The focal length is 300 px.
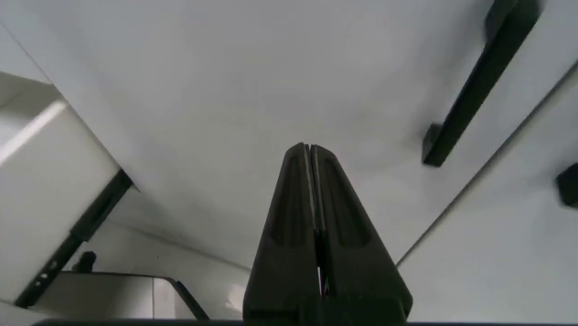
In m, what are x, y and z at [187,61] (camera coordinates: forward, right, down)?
(0.216, -0.075, -0.075)

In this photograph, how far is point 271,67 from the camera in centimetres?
19.5

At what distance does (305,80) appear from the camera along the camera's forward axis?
19.6 centimetres

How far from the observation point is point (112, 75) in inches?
10.24

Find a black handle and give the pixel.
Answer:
[480,81]

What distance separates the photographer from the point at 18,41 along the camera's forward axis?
10.66 inches

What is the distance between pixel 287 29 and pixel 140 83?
0.157m

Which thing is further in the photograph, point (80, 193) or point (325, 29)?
point (80, 193)

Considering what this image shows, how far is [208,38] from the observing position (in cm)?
19.2

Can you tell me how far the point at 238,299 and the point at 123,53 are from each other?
58.8 centimetres

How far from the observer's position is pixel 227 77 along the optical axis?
8.51 inches

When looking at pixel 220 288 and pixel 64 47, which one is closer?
pixel 64 47

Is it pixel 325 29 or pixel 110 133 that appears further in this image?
pixel 110 133

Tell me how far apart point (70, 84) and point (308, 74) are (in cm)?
26.0

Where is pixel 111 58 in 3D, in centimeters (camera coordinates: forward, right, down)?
(24.1, -14.7, -8.7)

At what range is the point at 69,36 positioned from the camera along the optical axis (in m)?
0.236

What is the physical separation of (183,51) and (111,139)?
226 mm

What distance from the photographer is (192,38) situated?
196mm
